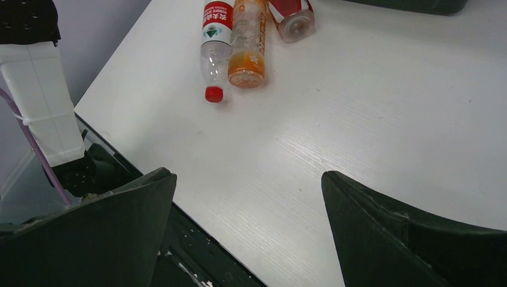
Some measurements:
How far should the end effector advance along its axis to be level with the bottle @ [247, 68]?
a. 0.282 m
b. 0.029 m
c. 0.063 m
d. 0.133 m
a. 0.282 m
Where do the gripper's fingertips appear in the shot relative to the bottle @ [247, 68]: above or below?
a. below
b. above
a. below
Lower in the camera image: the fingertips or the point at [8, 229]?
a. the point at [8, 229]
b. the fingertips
a. the point at [8, 229]
